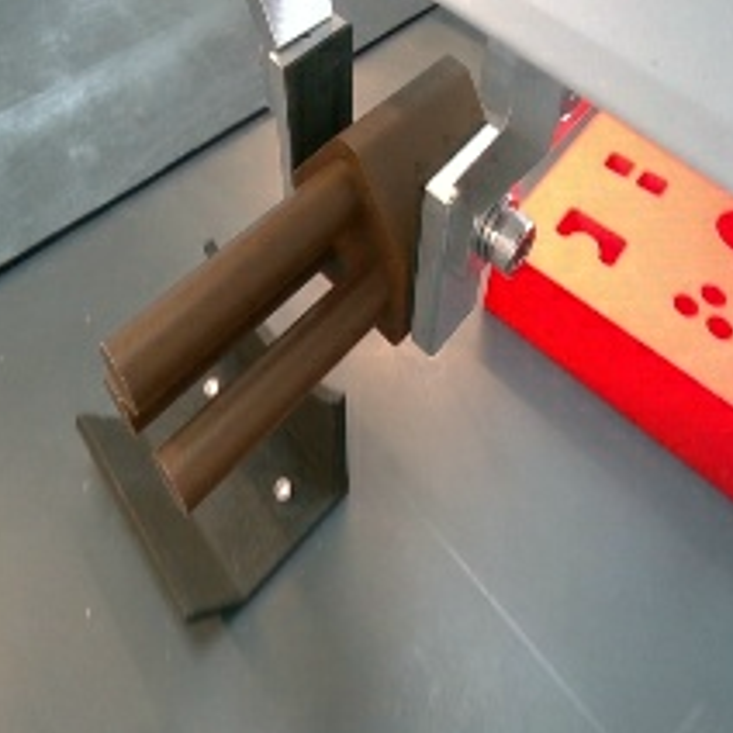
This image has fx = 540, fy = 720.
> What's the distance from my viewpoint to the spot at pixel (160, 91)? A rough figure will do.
approximately 46 cm
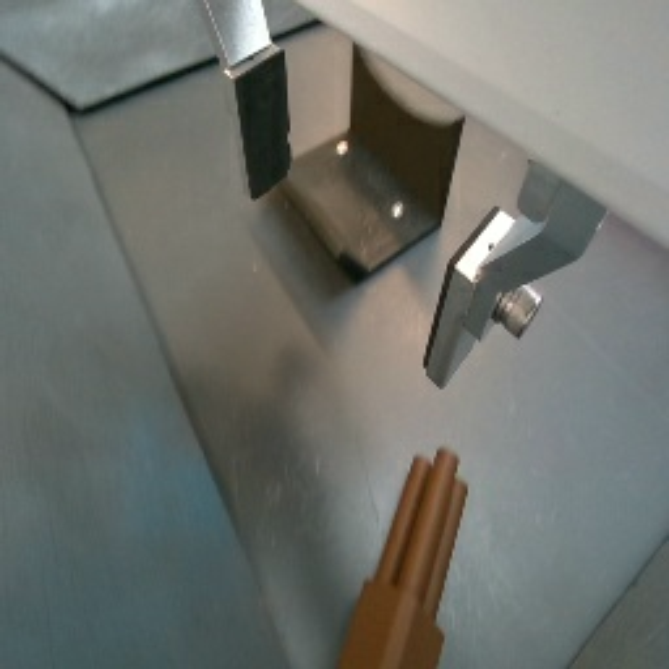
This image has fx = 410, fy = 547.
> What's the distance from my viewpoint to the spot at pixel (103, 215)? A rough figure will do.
approximately 32 cm
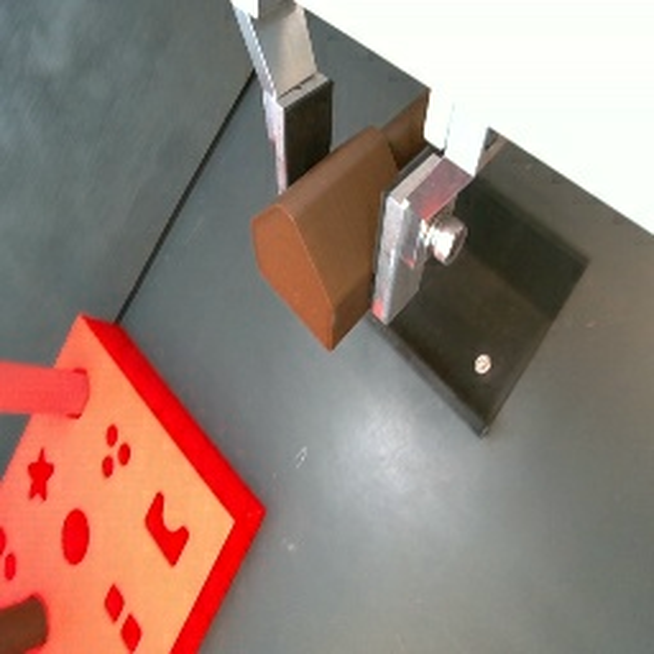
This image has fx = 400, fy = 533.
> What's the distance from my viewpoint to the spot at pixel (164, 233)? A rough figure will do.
approximately 43 cm
